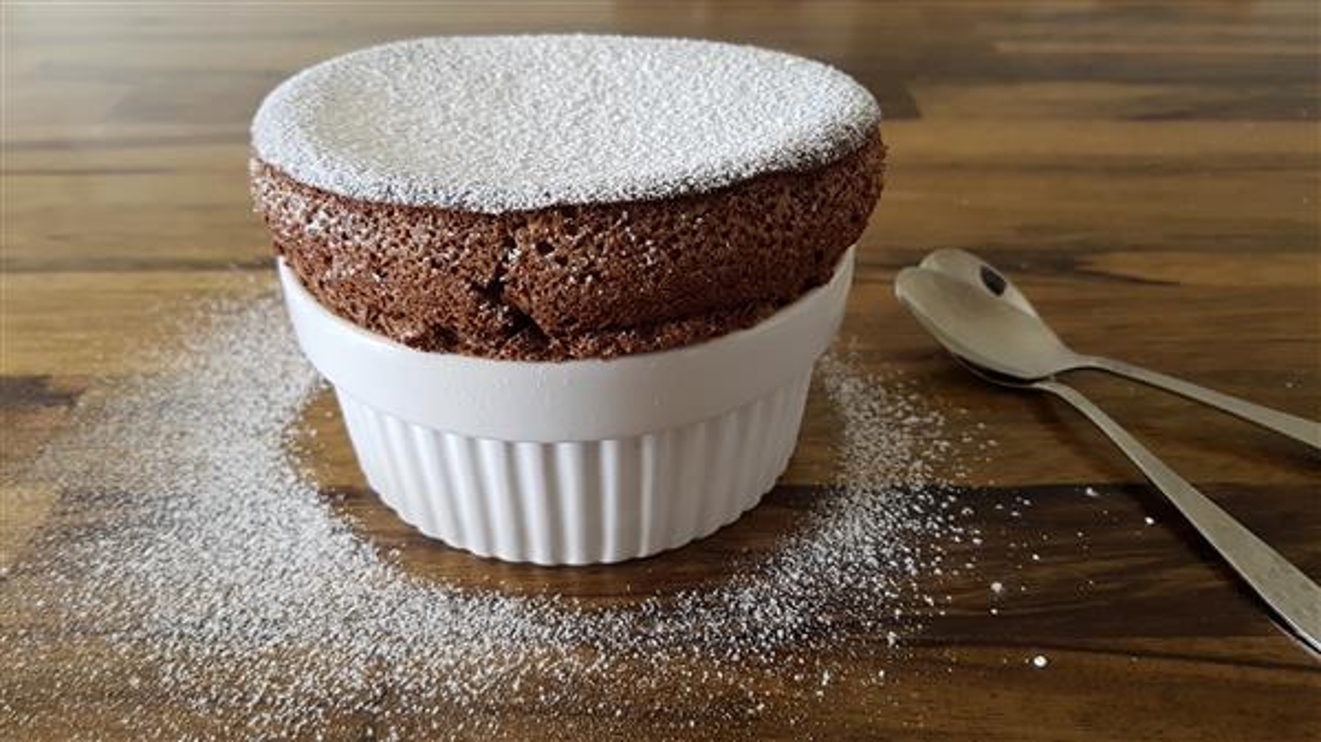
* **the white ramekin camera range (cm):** 24.4
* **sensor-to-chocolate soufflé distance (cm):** 22.8
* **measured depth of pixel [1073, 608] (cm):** 25.3
